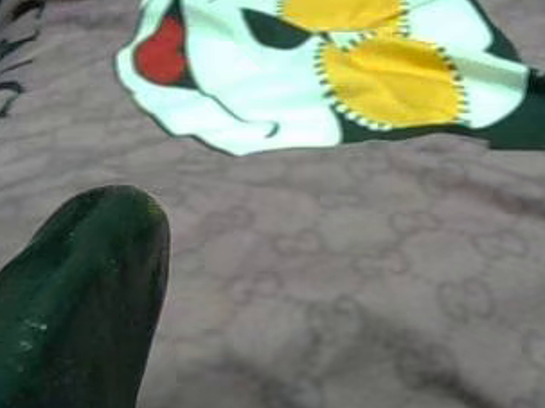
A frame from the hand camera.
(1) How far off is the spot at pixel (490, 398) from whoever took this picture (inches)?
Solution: 7.4
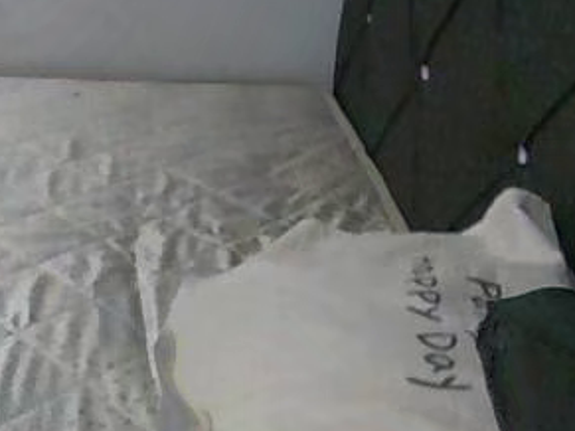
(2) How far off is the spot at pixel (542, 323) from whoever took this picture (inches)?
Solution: 3.7
